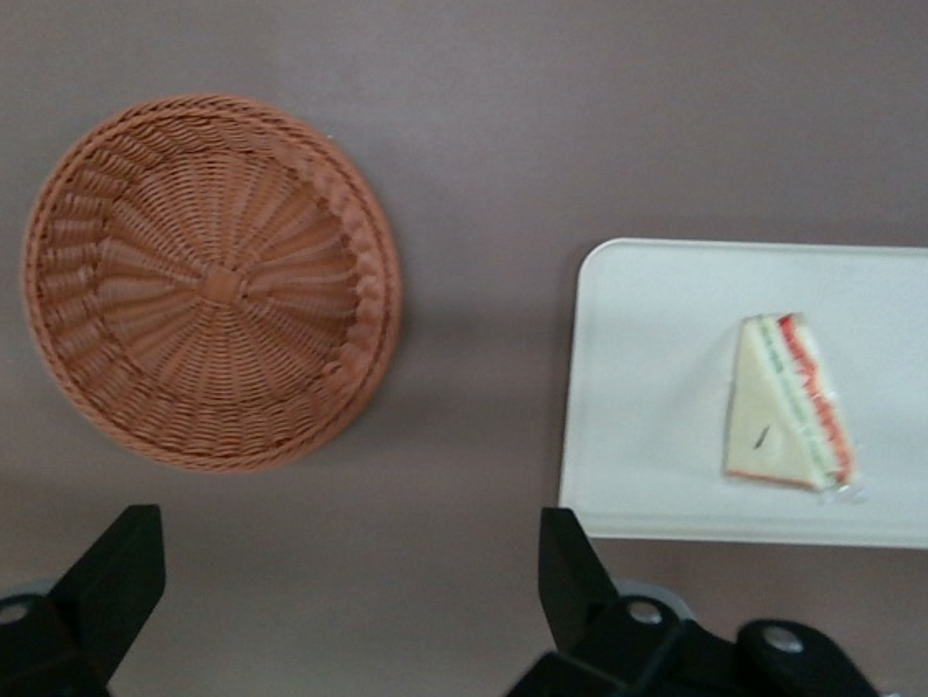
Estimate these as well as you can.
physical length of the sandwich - 15.2 cm
